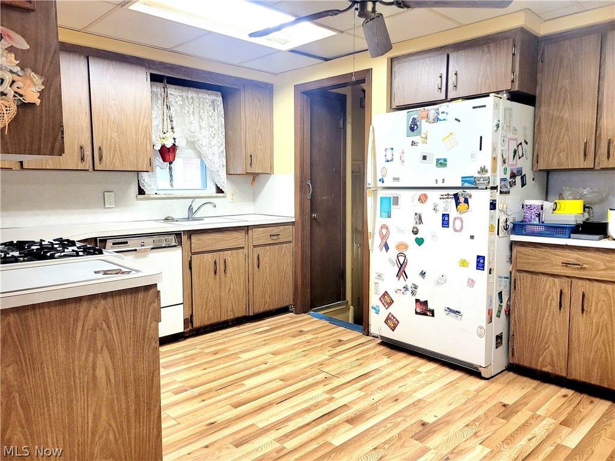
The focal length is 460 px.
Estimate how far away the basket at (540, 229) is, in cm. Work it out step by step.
Endpoints: (512, 227), (574, 231)
True span ≈ 38.4 cm
Span in pixels = sqrt((574 - 512)^2 + (231 - 227)^2) = 62 px
Depth = focal length * true span / span in pixels = 460 * 38.4 / 62 = 284.9 cm
